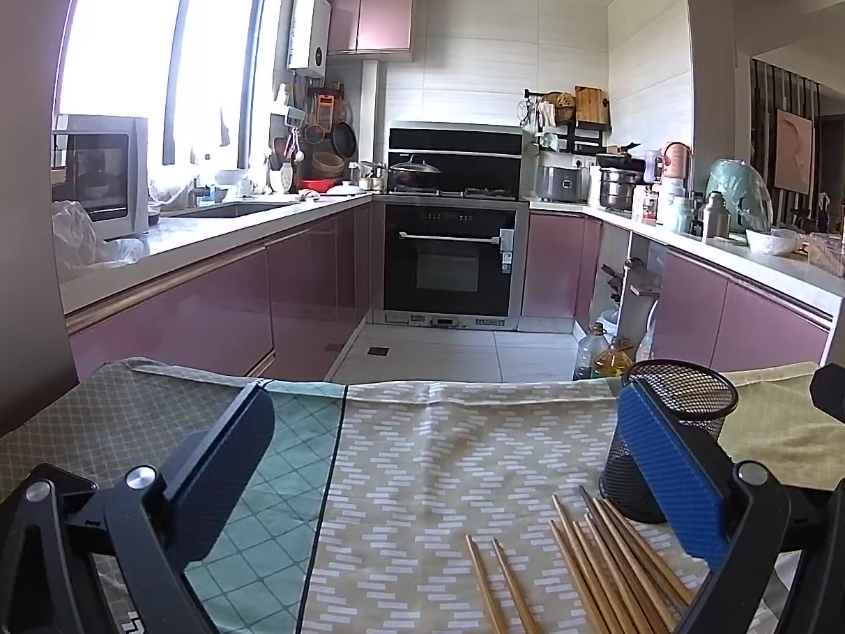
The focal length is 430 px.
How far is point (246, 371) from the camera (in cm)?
97.1
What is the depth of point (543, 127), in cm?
273.8
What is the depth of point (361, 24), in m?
2.438
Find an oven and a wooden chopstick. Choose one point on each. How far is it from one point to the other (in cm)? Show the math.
Oven: at (452, 269), depth ≈ 248.0 cm
Wooden chopstick: at (491, 603), depth ≈ 18.3 cm
Difference in the image plane ≈ 15.5 cm
Depth difference = 248.0 - 18.3 = 229.7 cm
Distance = √(difference in the image plane² + depth difference²) = √(15.5² + 229.7²) = 230.2 cm
